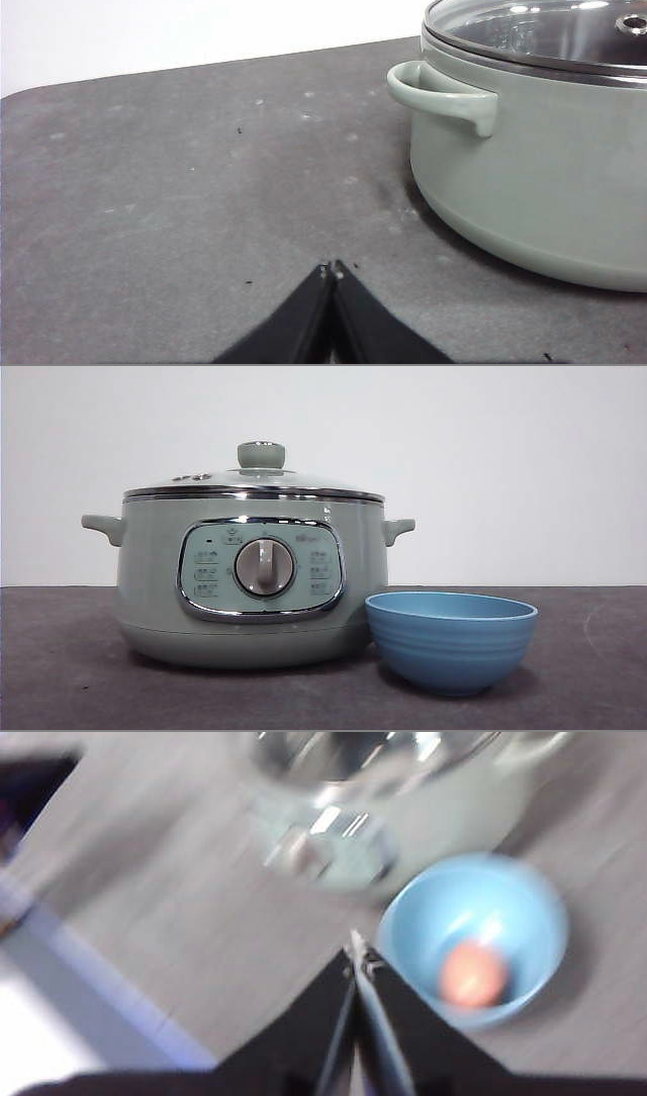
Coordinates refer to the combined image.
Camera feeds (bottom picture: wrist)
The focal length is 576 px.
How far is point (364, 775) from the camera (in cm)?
56.1
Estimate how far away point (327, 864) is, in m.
0.43
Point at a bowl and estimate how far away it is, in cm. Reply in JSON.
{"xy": [528, 915], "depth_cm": 42.0}
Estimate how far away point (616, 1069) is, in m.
0.37
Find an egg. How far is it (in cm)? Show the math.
Position in the image: (473, 976)
Edges: (460, 1010), (486, 946)
Apparent size = sqrt((486 - 460)**2 + (1010 - 946)**2) = 69 px
Physical size ~ 4.8 cm
Distance from the camera = focal length * physical size / apparent size = 576 * 4.8 / 69 = 40.1 cm
